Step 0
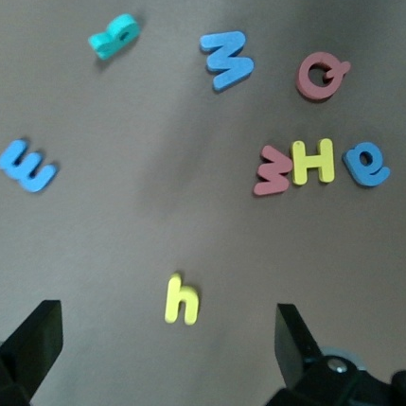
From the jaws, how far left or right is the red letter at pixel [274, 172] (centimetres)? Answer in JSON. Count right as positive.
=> {"right_cm": 6.9}
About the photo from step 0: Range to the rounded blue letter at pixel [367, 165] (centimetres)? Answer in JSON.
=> {"answer_cm": 27.5}
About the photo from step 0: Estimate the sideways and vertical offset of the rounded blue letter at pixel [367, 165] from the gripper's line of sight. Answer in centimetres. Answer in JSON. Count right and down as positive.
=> {"right_cm": 14.1, "down_cm": -6.6}
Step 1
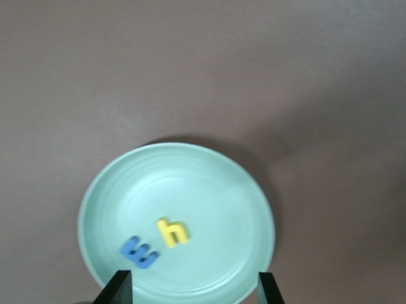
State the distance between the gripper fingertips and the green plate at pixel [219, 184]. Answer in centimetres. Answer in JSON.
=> {"answer_cm": 16.0}
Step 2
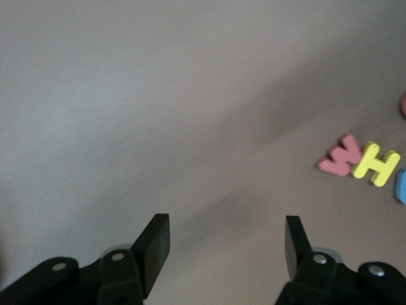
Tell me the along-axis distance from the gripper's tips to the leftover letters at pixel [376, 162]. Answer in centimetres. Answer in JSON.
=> {"answer_cm": 8.1}
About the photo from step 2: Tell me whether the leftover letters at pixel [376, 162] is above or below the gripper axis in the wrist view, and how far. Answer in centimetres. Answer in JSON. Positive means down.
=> {"down_cm": -2.5}
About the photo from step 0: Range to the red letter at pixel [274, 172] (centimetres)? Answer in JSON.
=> {"answer_cm": 26.6}
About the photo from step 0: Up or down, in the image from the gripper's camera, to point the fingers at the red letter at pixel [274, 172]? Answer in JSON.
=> {"answer": "up"}
